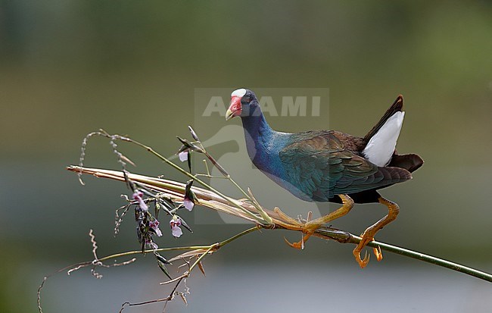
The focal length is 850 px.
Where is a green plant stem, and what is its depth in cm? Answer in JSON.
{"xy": [196, 179], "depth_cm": 107.9}
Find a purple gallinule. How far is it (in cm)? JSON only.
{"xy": [328, 164], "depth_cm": 114.1}
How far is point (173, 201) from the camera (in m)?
1.134
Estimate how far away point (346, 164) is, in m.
1.136
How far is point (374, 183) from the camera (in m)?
1.109
